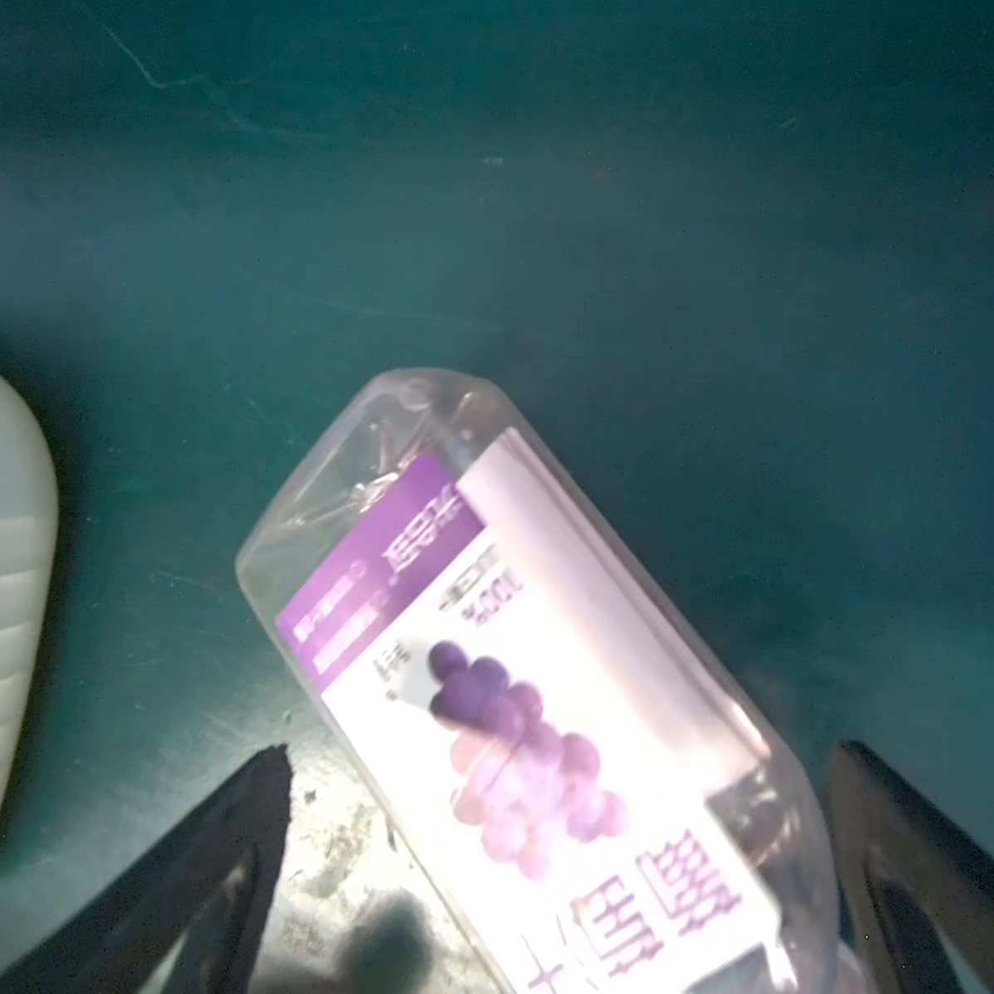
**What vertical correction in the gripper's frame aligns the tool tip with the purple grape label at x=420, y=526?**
Shift 2.9 centimeters up.

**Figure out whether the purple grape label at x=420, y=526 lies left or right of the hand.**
That's left.

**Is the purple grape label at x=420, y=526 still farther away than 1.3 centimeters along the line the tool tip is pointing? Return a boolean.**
true

